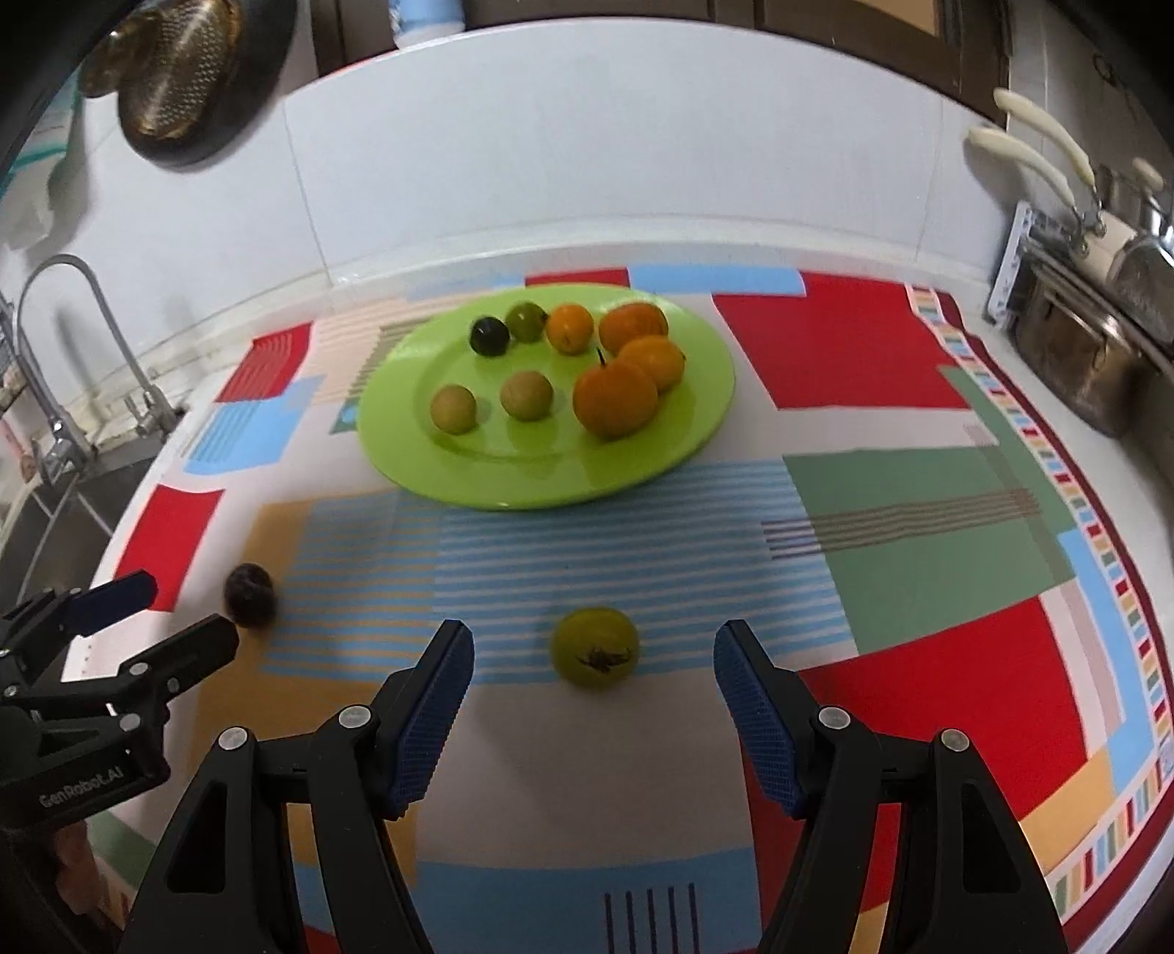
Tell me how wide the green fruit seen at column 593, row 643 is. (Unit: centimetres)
2.8
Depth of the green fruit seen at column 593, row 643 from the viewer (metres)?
0.135
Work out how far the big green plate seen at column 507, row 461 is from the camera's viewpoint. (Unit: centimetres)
21.2
